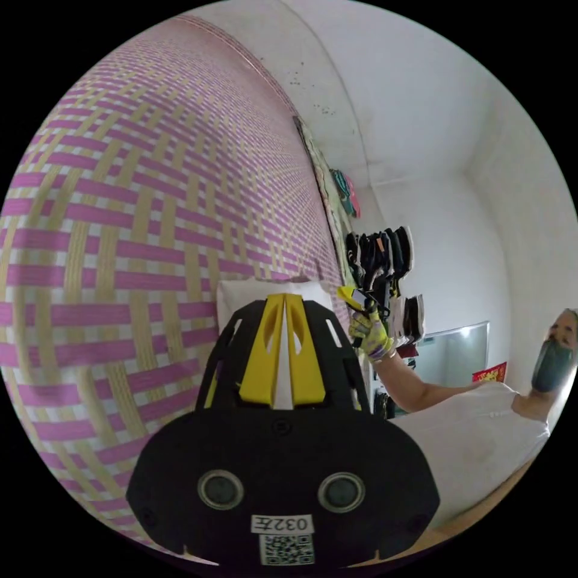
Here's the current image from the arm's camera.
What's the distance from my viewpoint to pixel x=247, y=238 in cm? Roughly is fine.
27 centimetres
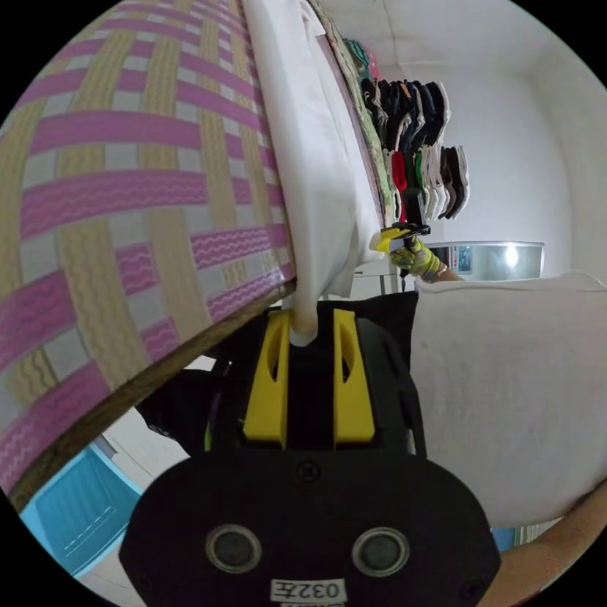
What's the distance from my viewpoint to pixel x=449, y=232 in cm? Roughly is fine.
194 centimetres
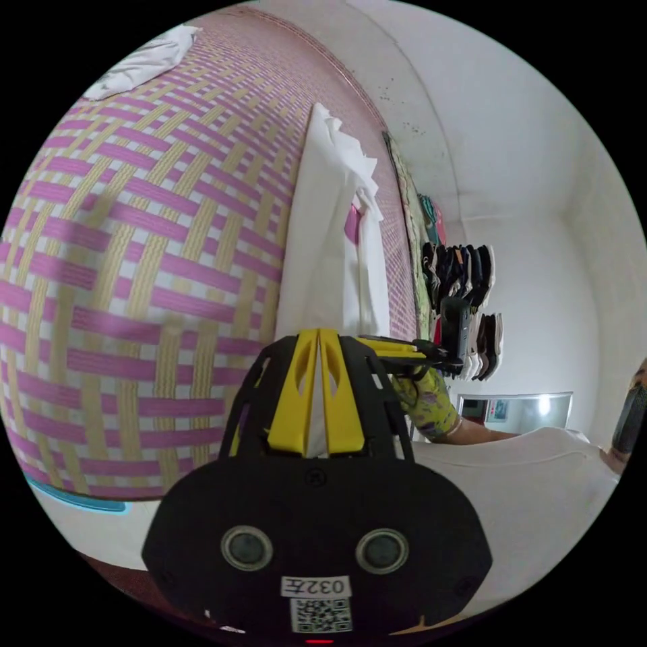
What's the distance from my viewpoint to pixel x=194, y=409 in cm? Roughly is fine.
13 centimetres
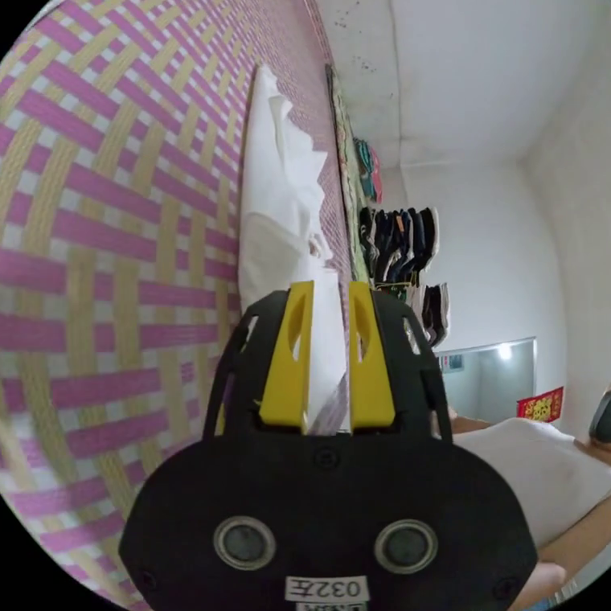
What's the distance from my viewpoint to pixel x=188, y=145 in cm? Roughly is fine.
16 centimetres
